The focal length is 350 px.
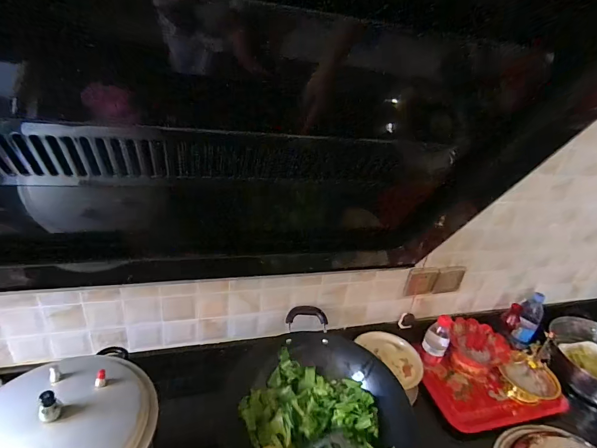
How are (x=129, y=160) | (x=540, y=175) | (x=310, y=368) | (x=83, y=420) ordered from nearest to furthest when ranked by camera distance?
(x=83, y=420) → (x=129, y=160) → (x=310, y=368) → (x=540, y=175)

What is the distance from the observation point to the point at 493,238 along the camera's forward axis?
1001 mm

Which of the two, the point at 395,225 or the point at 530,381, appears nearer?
the point at 395,225

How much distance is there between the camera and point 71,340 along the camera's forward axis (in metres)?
0.75

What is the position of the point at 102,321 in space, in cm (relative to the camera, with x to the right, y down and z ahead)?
(-42.2, 21.1, 74.7)

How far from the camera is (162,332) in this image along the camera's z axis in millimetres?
816

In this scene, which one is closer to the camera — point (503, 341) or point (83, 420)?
point (83, 420)

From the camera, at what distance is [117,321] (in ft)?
2.49

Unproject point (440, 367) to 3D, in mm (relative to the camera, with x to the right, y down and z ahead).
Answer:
(400, 406, 975)

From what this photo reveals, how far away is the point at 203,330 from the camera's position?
0.84 m

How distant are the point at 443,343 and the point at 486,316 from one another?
0.19 metres

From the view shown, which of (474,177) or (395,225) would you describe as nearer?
(474,177)

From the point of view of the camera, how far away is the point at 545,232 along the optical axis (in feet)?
3.52

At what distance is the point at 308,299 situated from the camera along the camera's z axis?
87.1 centimetres

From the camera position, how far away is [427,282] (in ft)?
3.12

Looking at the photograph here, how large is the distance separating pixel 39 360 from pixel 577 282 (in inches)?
60.82

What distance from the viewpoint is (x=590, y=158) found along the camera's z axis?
3.085ft

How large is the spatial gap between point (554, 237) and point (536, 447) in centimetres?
60.9

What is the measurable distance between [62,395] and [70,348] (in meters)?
0.28

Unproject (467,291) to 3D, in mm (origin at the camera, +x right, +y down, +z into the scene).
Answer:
(510, 203, 1044)

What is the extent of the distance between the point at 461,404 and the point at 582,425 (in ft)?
1.30

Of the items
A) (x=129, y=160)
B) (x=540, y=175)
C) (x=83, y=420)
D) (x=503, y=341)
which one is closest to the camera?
(x=83, y=420)

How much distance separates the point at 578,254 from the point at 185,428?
1258mm
